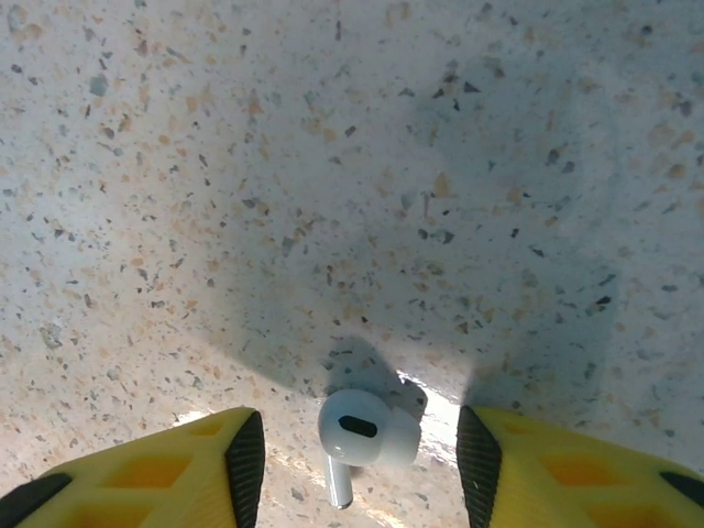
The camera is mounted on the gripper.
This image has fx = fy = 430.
> Where along the depth axis is the whitish earbud seen at 363,433, counting from the camera, in meters?
0.088 m
